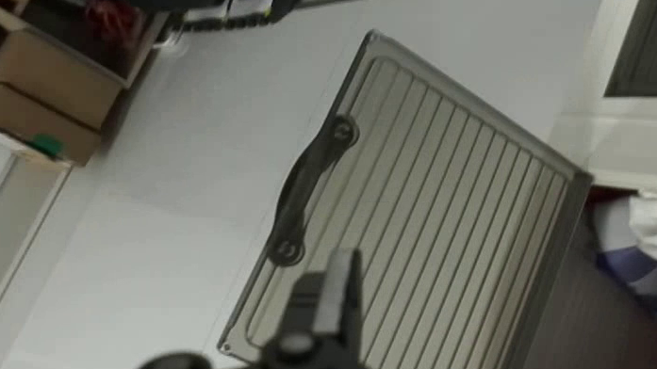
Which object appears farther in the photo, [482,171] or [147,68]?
[147,68]

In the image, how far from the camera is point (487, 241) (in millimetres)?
455

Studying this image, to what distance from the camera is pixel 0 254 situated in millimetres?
2444

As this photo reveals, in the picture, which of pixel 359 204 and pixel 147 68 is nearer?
pixel 359 204

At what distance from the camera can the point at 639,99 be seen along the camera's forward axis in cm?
44.5

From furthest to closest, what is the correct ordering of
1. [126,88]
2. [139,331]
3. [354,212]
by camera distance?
[126,88], [139,331], [354,212]

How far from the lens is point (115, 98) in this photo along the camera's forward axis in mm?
2416

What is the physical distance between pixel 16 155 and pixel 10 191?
4.71 inches

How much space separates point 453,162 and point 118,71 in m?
2.14

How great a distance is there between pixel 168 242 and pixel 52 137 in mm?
663

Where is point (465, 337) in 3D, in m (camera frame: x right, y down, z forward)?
(0.090, 0.101, 0.447)

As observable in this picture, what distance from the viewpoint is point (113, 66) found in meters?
2.40

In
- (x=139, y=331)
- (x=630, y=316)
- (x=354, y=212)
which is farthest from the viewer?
(x=139, y=331)

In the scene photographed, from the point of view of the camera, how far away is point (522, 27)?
1045 mm

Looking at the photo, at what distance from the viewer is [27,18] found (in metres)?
2.26

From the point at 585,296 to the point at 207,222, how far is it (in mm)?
1273

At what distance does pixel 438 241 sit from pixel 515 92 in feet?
2.09

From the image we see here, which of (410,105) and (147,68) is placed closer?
(410,105)

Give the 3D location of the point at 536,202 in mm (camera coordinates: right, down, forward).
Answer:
(146, 13, 469)

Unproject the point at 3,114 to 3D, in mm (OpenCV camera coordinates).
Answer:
(-945, -206, 2184)

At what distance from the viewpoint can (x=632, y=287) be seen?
1.740ft

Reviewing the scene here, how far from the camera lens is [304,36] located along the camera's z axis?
1688 mm

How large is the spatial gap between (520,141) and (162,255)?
1.48 metres
